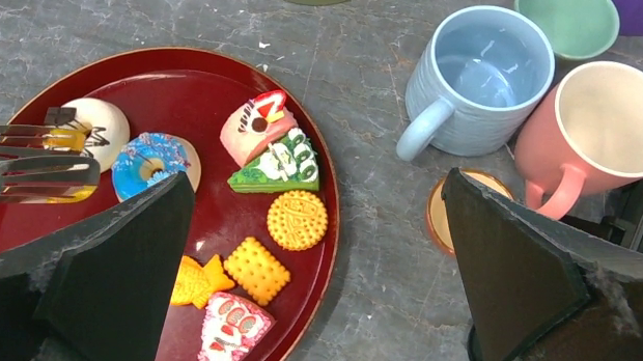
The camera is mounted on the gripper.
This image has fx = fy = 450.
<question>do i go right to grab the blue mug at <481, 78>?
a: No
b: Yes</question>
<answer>b</answer>
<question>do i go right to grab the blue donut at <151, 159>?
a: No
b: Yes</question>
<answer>a</answer>
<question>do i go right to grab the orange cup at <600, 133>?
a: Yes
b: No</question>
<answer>a</answer>
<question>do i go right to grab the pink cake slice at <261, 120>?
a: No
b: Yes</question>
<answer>a</answer>
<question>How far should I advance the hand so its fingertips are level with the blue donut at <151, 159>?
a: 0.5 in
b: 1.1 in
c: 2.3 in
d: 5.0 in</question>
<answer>d</answer>
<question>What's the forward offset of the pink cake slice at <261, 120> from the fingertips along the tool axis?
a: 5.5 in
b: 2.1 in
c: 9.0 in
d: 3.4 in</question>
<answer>a</answer>
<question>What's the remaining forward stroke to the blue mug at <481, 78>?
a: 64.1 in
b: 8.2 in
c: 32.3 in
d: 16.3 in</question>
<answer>b</answer>
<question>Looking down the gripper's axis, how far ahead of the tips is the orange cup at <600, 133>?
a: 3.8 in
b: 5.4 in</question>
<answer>b</answer>
